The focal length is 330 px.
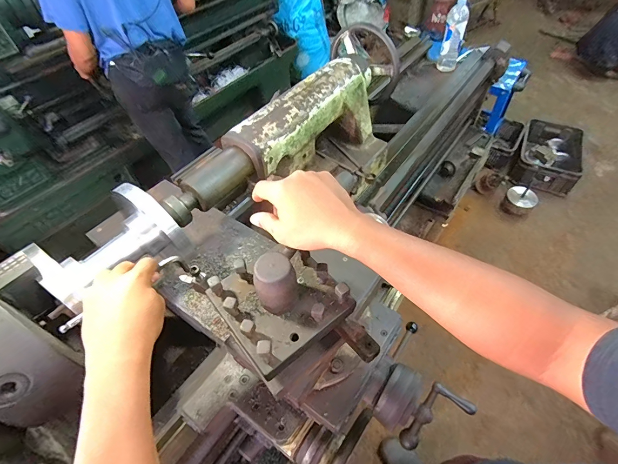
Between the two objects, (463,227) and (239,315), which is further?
(463,227)

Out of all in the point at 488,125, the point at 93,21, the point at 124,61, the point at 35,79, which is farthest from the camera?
the point at 488,125

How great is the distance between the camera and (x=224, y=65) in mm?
2402

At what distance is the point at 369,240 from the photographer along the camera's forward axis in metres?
0.36

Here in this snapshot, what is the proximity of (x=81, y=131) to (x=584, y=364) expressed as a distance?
209.9 centimetres

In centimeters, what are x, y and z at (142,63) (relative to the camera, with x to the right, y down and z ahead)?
(-63.3, -64.1, 130.4)

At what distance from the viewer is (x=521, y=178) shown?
197.5cm

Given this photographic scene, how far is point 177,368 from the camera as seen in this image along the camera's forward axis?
104.0 centimetres

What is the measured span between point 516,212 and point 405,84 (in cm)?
105.6

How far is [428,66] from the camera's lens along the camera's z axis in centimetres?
156.1

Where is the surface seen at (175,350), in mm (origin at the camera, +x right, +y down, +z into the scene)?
(-414, 373, 1050)

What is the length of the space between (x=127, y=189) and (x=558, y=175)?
2.32m

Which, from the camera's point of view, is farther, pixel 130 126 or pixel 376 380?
pixel 130 126

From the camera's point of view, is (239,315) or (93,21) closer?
(239,315)

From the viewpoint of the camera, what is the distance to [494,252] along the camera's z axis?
183.6 cm

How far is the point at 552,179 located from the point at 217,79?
230.3 cm

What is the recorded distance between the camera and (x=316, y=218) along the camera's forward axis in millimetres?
362

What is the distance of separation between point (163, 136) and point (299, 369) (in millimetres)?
1549

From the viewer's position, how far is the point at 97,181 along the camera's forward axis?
6.035 ft

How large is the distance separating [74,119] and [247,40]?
131.3 cm

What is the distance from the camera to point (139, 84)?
137.4 centimetres

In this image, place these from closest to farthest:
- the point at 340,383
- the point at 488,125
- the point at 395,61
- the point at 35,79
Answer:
the point at 340,383 < the point at 395,61 < the point at 35,79 < the point at 488,125

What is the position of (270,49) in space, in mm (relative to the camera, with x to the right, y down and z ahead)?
(-281, -1376, 2549)
